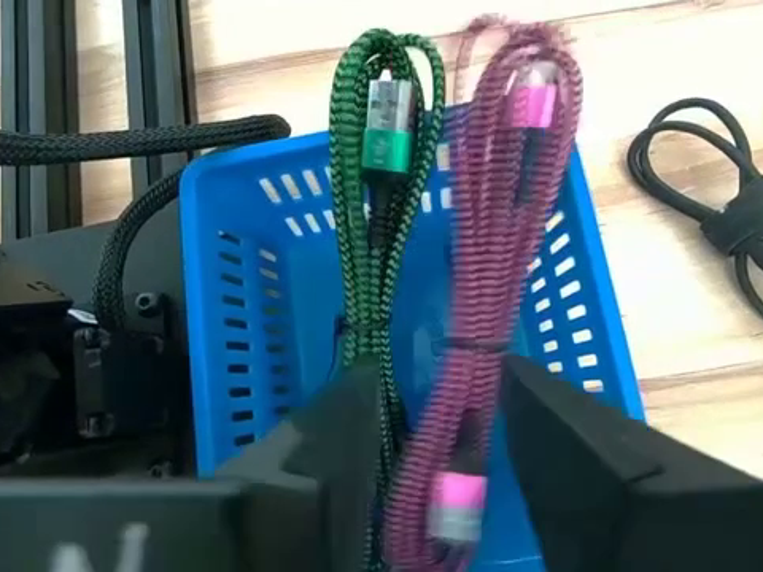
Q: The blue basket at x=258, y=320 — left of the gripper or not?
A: yes
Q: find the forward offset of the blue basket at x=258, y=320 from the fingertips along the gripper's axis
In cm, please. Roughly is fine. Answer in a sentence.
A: Counting only the direction the gripper points, the blue basket at x=258, y=320 is ahead of the jaw tips by 7 centimetres.
